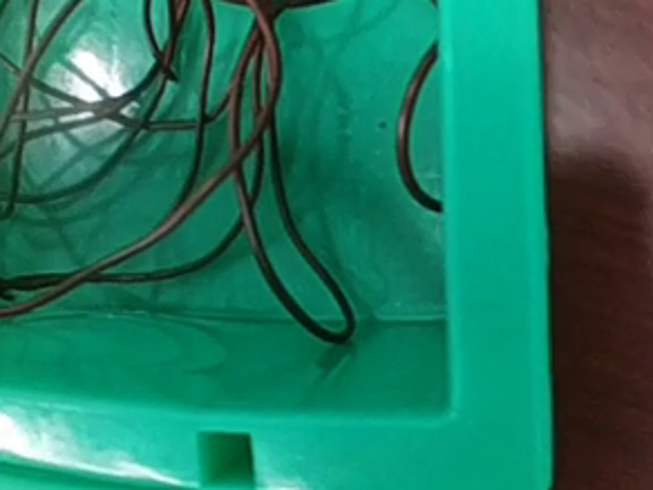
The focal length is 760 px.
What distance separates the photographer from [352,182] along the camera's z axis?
15.9 centimetres

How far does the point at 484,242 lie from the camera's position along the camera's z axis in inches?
2.90

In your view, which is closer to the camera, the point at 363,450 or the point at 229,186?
the point at 363,450

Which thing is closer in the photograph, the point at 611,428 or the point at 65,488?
the point at 65,488

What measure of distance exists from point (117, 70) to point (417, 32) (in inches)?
2.84

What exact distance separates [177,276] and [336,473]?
99mm

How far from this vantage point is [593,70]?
5.67 inches

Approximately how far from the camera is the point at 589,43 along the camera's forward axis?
144 millimetres

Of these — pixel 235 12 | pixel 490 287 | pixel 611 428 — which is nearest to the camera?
pixel 490 287

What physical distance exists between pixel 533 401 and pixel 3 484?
2.63 inches

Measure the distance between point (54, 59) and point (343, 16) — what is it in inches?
2.95

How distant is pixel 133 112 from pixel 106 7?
2.8 centimetres

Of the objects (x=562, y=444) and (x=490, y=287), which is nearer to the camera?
(x=490, y=287)

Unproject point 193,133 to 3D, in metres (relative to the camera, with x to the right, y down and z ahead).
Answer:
(-0.030, -0.025, 0.169)

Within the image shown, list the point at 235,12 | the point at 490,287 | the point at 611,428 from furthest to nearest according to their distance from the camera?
the point at 235,12 → the point at 611,428 → the point at 490,287

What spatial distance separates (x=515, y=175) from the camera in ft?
0.238

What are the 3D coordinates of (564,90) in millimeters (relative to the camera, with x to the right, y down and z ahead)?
(48, -31, 146)

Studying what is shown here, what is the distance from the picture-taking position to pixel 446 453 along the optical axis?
0.247ft

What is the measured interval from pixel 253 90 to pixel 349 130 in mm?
23

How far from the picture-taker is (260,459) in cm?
8.1

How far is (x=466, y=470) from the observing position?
0.075 m

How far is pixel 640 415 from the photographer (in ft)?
0.467

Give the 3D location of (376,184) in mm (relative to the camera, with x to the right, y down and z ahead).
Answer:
(10, -13, 157)
